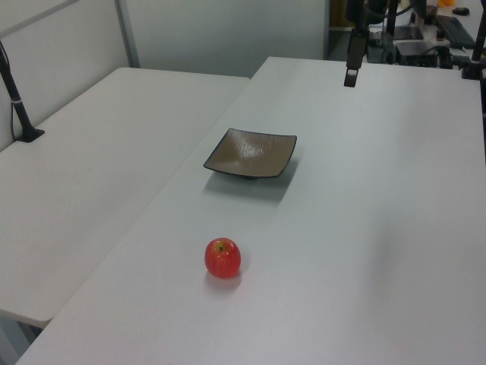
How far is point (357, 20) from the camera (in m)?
0.840
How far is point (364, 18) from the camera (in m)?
0.834
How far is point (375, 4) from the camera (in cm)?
82.1
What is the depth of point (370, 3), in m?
0.819
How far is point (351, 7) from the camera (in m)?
0.838
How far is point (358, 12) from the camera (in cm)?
83.3
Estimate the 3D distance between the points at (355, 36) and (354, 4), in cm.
6.0
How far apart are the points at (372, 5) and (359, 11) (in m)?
0.024
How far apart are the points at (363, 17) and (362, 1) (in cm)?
2.7
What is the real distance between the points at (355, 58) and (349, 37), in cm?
9.2
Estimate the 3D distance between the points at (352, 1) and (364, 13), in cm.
3.1
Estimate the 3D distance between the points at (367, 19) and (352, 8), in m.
0.032
